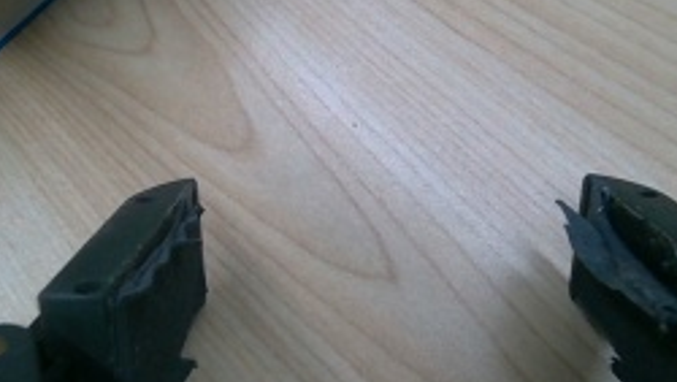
Q: How much distance separates the camera from pixel (461, 242) in centimeters?
A: The z-distance from the camera to pixel (461, 242) is 11.1 cm.
Q: Is pixel (215, 17) nearer to the camera than pixel (366, 353), or the other way round?
A: From the camera's viewpoint, the closer of pixel (366, 353) and pixel (215, 17) is pixel (366, 353).
Q: How much more distant from the viewpoint is pixel (245, 272) than pixel (193, 239) in centimeters?
A: Subtracting the depth of pixel (193, 239) from that of pixel (245, 272) gives 2.3 cm.
Q: Report the depth value at pixel (296, 12). Give it in centimeters.
A: The distance between the camera and pixel (296, 12) comes out to 14.0 cm.
Q: Looking at this photo, what's the depth of pixel (494, 285) in centimeters?
A: From the lens, pixel (494, 285) is about 10.7 cm away.
Q: Distance from pixel (366, 353) to pixel (461, 242) in centimeters?
A: The vector from pixel (461, 242) to pixel (366, 353) has a length of 2.7 cm.
Q: Length of the straight line joining pixel (296, 12) and pixel (193, 239) in centimeters?
A: The distance separating pixel (296, 12) and pixel (193, 239) is roughly 7.5 cm.
